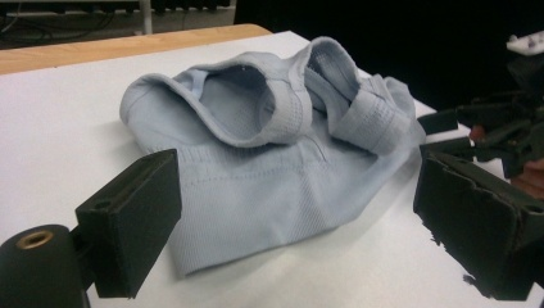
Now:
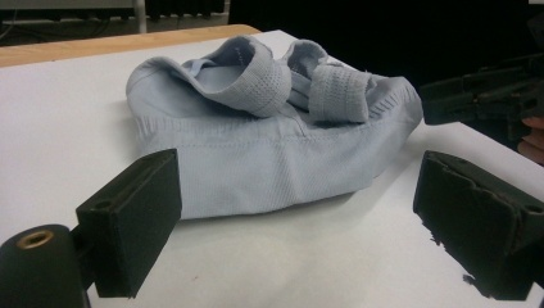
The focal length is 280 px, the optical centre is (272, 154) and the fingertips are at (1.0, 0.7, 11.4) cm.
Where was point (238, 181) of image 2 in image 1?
[261, 212]
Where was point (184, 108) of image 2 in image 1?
[190, 129]
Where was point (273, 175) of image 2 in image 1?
[299, 202]
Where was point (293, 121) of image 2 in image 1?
[313, 145]
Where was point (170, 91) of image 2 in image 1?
[170, 110]
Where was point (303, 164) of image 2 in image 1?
[327, 190]
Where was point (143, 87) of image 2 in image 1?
[141, 109]
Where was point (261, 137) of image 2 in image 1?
[284, 164]
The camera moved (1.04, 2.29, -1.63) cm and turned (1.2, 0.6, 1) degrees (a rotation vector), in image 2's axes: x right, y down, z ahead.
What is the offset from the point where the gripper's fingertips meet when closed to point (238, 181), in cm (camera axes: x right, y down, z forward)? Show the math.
Match in image 1: (261, 212)
Lens distortion: small
With the camera's turn undone = (261, 212) rotated by (-1.2, -0.6, -1) degrees = (259, 218)
Parallax in y = 218 - 181 = 37 px
Pixels from centre = 218 - 154 = 64 px
Depth = (focal length × move down - pixels from centre × move ahead) / parallax = (280 × 2.29 - 64 × (-1.63)) / 37 = (641.2 - (-104.32)) / 37 = 745.52 / 37 = 20.1 cm
Right of the camera = (x - centre x) × depth / focal length = (238 - 272) × 20.1 / 280 = -2.4 cm
Down from the camera = (y - centre y) × depth / focal length = (181 - 154) × 20.1 / 280 = 1.9 cm
Offset = (right, down, depth) - fingertips = (-2.4, 1.9, 20.1) - (1.0, 0.7, 11.4) = (-3.4, 1.2, 8.7) cm
Between the fingers? no
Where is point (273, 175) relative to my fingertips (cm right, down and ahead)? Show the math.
Match in image 1: (299, 202)
Lens distortion: small
With the camera's turn undone = (299, 202) rotated by (-1.2, -0.6, -1) degrees = (297, 208)
Parallax in y = 208 - 175 = 33 px
Pixels from centre = 208 - 154 = 54 px
Depth = (focal length × move down - pixels from centre × move ahead) / parallax = (280 × 2.29 - 54 × (-1.63)) / 33 = (641.2 - (-88.02)) / 33 = 729.22 / 33 = 22.1 cm
Right of the camera = (x - centre x) × depth / focal length = (273 - 272) × 22.1 / 280 = 0.1 cm
Down from the camera = (y - centre y) × depth / focal length = (175 - 154) × 22.1 / 280 = 1.7 cm
Offset = (right, down, depth) - fingertips = (0.1, 1.7, 22.1) - (1.0, 0.7, 11.4) = (-0.9, 1.0, 10.7) cm
Between the fingers? no
